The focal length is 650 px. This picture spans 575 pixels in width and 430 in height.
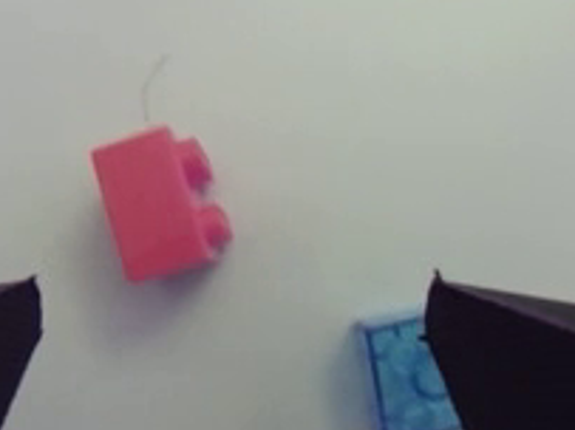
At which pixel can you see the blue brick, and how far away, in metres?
[406,374], 0.149 metres

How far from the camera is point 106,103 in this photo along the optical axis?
17.0 centimetres

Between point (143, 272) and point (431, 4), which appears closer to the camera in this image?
point (143, 272)

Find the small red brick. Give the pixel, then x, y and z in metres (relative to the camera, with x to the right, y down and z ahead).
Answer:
[160, 207], at (-0.028, -0.001, 0.139)

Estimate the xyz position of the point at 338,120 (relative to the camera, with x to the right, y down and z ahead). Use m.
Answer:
(0.014, -0.025, 0.171)

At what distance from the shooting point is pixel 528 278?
17.0cm

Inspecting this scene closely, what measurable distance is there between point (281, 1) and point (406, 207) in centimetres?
6.6

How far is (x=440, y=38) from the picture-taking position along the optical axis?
173 mm

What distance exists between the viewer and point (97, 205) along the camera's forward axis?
6.62 inches

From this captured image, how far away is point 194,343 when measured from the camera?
0.167 meters

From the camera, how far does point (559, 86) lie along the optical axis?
173 millimetres

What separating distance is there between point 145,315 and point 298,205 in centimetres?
5.0

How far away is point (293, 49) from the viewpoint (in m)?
0.172

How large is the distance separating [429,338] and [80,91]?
114mm

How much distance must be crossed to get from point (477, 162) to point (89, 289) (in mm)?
110

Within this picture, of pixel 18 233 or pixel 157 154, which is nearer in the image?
pixel 157 154

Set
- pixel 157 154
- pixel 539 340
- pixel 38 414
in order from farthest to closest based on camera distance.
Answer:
pixel 38 414
pixel 157 154
pixel 539 340

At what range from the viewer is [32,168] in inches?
6.63

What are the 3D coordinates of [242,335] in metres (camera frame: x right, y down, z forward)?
(-0.012, 0.032, 0.168)
